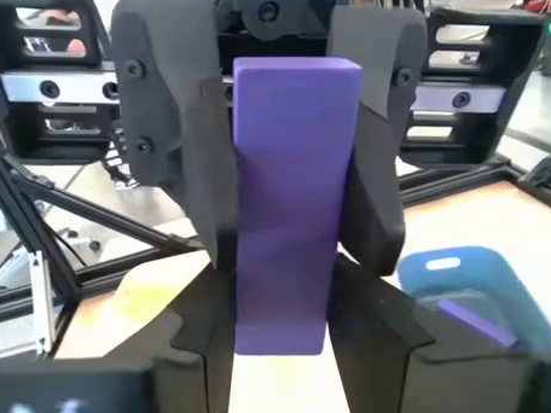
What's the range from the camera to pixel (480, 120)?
about 16.3 cm
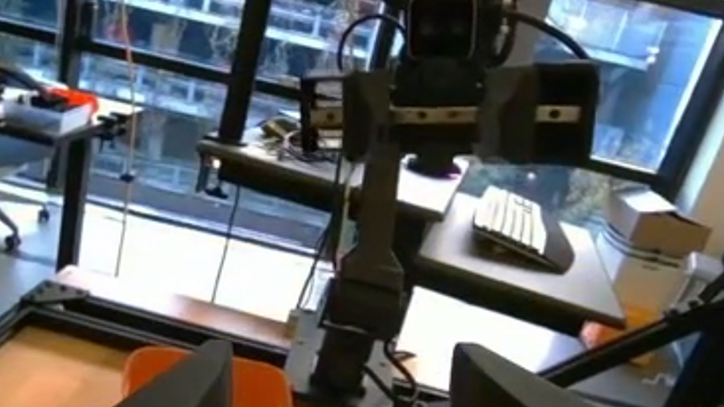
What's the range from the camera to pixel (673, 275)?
about 323.6 cm
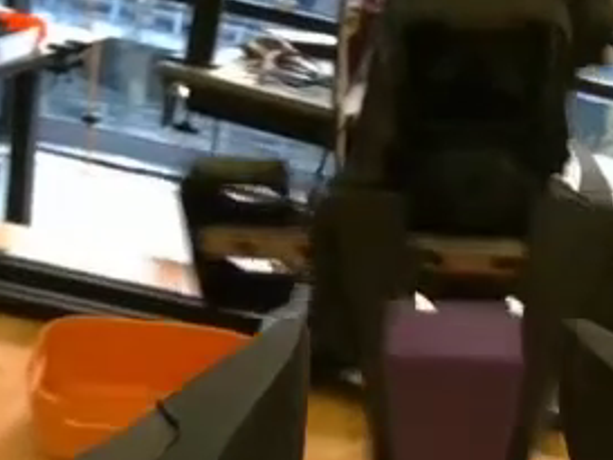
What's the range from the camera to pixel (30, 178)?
about 225.5 cm
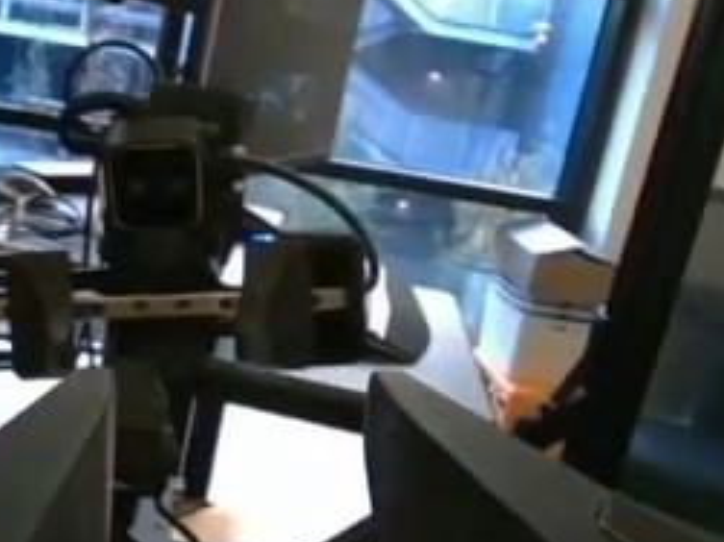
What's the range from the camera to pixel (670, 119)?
about 72.7 cm
